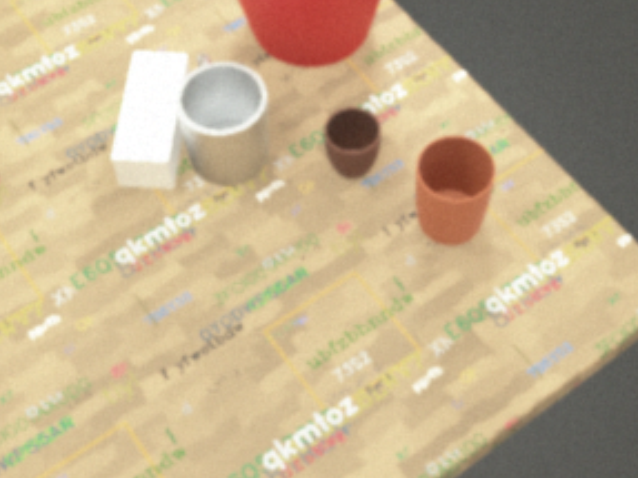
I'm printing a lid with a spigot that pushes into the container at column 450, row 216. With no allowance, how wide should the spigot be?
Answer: 67 mm.
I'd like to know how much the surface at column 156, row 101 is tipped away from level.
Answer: 0°.
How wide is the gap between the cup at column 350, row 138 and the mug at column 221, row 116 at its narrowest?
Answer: 52 mm.
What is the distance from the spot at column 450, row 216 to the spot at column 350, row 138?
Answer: 152 mm.
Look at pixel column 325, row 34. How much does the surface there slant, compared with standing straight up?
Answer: 10°.
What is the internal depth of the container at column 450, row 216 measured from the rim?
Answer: 82 mm.
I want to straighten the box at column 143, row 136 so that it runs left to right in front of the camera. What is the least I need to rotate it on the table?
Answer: 86°.
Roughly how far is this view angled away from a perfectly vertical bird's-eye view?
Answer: 30°.
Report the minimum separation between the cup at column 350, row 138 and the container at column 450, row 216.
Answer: 48 mm.
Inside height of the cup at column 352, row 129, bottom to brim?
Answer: 54 mm.
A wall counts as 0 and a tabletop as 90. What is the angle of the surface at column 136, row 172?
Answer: 0°.
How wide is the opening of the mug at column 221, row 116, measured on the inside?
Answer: 74 mm.
